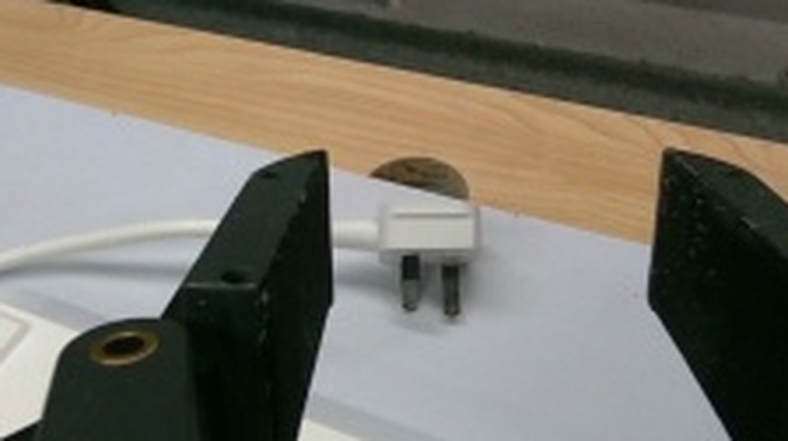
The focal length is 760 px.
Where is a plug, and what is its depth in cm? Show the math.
Position in the image: (429, 229)
Edges: (386, 259), (467, 259)
Size in the image = 467 - 386 = 81 px
Real size ~ 2.9 cm
Depth = focal length * real size / size in the image = 760 * 2.9 / 81 = 27.2 cm
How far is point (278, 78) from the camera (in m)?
0.420
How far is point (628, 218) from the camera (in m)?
0.332
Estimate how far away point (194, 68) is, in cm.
43.1
